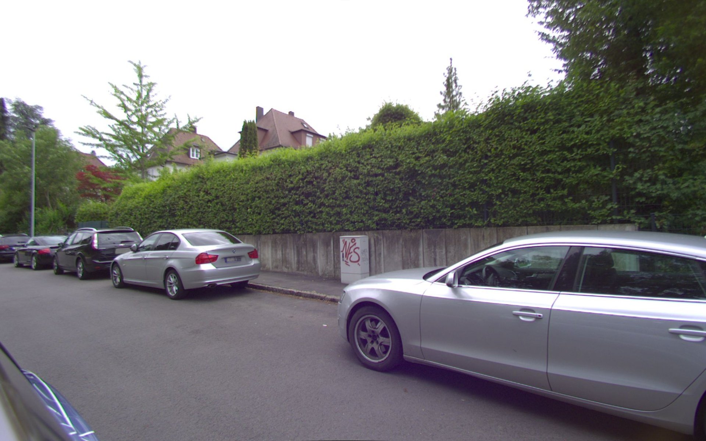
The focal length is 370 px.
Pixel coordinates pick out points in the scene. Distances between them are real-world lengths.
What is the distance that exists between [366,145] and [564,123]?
13.9ft

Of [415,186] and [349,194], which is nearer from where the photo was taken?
[415,186]

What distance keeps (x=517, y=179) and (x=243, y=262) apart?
5.62 metres

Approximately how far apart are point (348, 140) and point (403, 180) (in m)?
2.29

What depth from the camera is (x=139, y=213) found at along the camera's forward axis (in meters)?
16.0

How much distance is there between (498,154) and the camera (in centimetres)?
778

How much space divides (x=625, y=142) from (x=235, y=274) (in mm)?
7237

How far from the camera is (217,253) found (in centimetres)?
735

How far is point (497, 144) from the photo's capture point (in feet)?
21.8

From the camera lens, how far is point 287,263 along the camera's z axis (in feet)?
33.4

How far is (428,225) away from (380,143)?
234cm

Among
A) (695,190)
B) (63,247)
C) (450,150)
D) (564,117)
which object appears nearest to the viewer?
(695,190)

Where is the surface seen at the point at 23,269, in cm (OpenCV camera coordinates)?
(-1336, 203, 1512)

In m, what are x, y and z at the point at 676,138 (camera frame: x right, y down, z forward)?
(4.80, -1.15, 5.36)

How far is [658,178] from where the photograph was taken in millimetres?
5368

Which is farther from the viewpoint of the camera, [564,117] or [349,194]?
[349,194]

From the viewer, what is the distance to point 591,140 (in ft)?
18.7

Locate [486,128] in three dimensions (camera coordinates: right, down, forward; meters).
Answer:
(2.65, -1.69, 7.01)

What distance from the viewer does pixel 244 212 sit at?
1151cm

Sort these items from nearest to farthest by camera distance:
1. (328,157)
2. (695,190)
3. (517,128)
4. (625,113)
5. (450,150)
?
(695,190), (625,113), (517,128), (450,150), (328,157)

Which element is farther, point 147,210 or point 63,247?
point 147,210

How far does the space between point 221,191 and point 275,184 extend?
301 centimetres

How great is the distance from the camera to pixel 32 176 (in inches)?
1039
